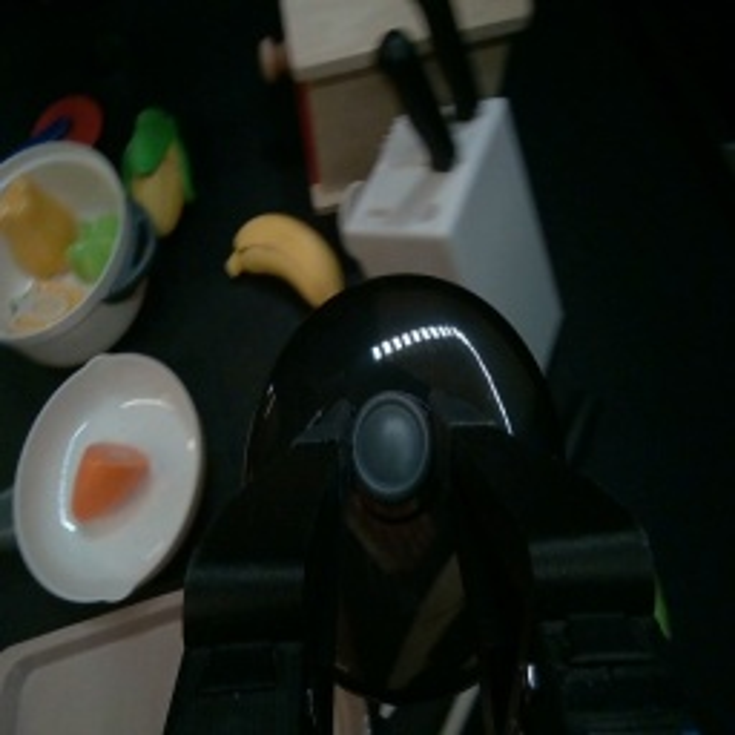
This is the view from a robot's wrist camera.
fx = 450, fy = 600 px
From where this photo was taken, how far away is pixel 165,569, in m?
Looks like 0.292 meters.
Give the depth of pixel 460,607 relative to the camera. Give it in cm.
The camera is 13.0 centimeters from pixel 460,607.
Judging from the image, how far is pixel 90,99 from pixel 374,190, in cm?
Just about 37.2 centimeters.
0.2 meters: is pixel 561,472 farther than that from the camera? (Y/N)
N
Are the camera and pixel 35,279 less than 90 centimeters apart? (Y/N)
Y
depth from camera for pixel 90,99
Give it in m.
It's roughly 0.445 meters from the lens.
